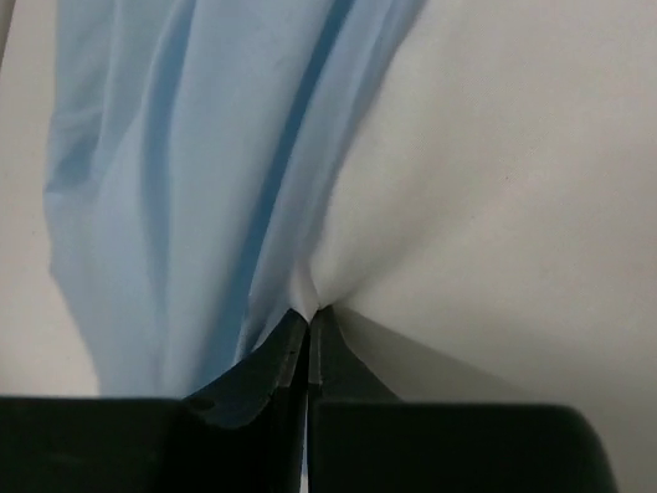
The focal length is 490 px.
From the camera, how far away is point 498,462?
3.1 cm

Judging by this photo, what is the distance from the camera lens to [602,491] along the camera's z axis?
0.030m

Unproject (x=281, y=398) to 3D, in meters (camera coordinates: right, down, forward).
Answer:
(-0.008, 0.025, 0.080)

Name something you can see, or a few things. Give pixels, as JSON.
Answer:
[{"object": "pillow", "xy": [545, 145]}]

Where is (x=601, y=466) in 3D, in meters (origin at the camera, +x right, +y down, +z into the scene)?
(0.018, 0.014, 0.031)

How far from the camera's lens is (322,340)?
0.357ft

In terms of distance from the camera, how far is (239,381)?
0.087 metres

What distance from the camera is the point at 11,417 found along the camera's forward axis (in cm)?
3.3

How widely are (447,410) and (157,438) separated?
0.064 feet

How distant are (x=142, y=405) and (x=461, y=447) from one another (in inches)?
0.85

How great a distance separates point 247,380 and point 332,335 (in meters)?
0.031

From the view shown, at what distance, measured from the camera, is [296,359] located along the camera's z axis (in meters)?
0.102

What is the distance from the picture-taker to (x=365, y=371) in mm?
90

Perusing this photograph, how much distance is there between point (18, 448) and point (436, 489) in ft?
0.089

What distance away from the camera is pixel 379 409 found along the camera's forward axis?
33 mm
